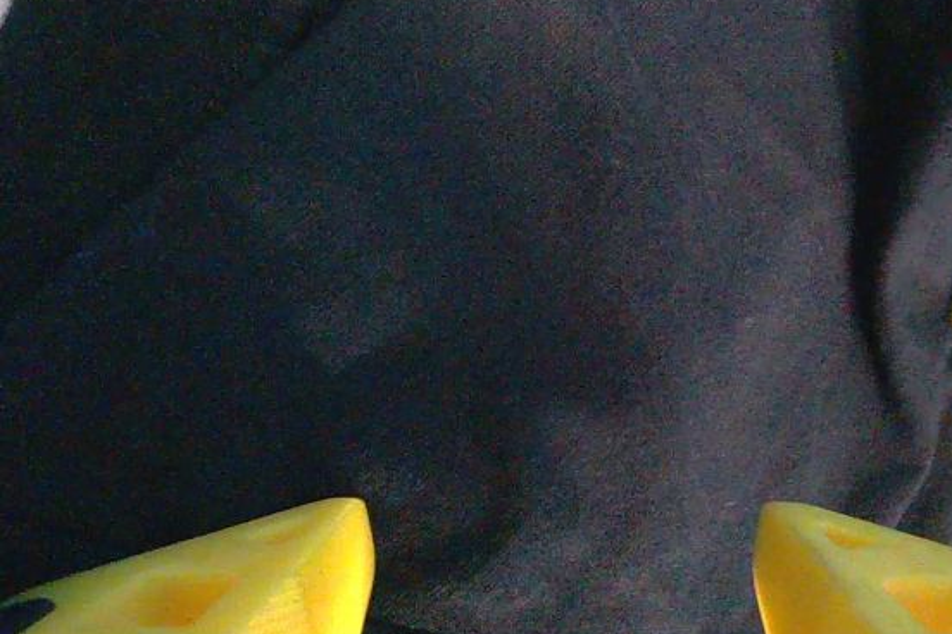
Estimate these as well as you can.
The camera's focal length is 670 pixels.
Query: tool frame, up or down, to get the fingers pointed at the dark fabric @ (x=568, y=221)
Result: up
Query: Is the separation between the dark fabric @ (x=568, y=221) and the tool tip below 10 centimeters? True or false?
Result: true
